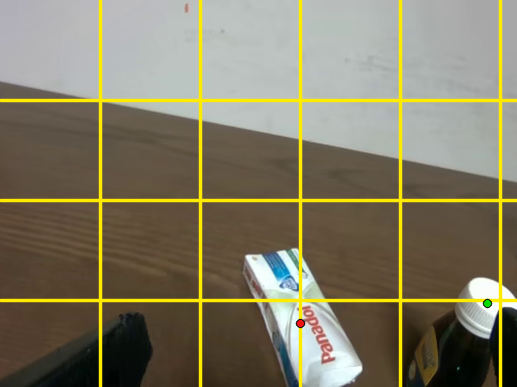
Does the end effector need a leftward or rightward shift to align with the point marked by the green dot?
right
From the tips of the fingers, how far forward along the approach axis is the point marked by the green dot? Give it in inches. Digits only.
3.4
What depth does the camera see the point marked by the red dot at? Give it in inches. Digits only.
10.4
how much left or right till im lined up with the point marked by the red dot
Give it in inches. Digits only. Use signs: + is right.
-0.3
